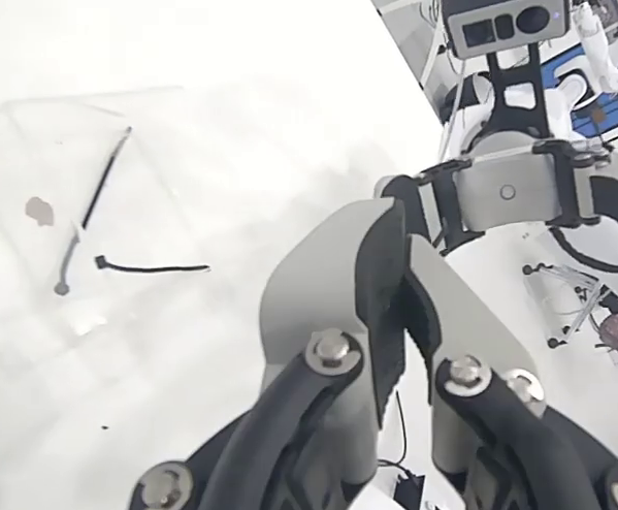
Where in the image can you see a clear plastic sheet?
(29, 137)

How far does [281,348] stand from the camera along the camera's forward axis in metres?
0.098

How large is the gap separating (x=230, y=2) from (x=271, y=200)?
0.579 ft

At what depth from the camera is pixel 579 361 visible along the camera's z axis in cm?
300.1

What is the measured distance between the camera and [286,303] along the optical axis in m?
0.101

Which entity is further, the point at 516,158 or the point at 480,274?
the point at 480,274

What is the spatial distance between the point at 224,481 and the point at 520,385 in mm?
52

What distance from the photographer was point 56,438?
0.210 meters

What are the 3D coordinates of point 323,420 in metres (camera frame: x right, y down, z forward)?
(0.003, 0.028, 0.086)

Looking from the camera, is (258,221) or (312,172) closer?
(258,221)

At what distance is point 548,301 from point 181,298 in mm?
3155

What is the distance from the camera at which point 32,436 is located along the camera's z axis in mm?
205

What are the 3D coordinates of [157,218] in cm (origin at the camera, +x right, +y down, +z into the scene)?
(-8.1, -2.0, 28.2)

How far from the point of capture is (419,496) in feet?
3.993

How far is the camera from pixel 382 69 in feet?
1.999

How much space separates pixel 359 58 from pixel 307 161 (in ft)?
0.731

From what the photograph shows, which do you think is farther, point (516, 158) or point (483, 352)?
point (516, 158)

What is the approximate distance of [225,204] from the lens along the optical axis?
1.064 feet
